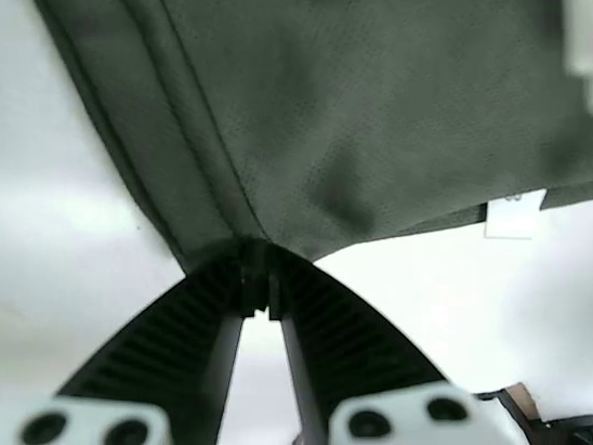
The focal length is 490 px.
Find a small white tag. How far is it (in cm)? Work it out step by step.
Location: (512, 214)
Endpoints: (486, 212), (537, 214)
Apparent size = √((537 − 486)² + (214 − 212)²) = 51 px
True size ≈ 1.6 cm
Distance = focal length × true size / apparent size = 490 × 1.6 / 51 = 15.4 cm
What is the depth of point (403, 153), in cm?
12.3
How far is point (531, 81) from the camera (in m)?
0.117
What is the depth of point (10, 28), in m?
0.097
